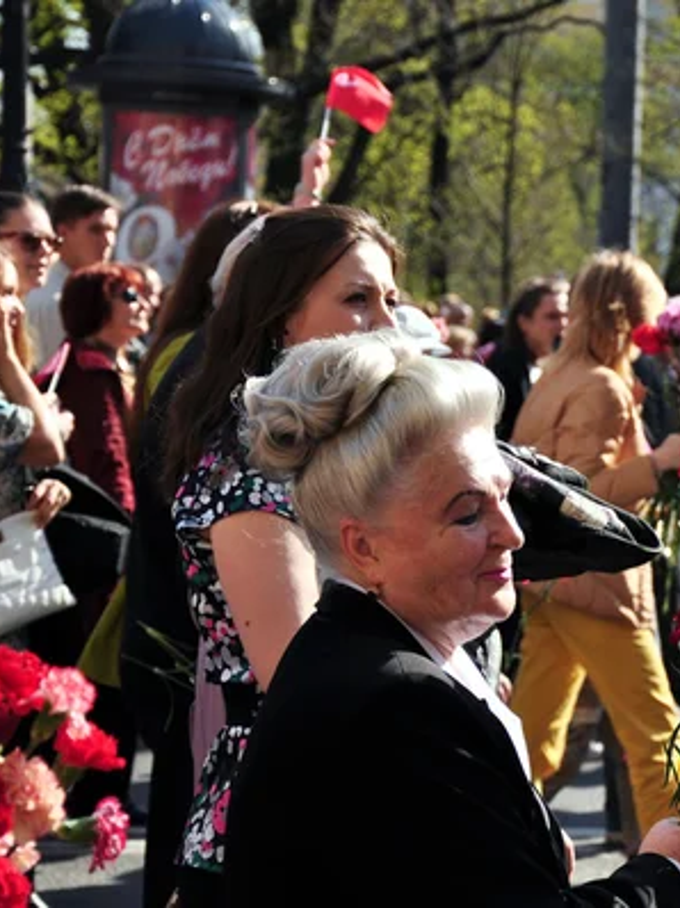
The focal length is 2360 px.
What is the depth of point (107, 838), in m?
3.577
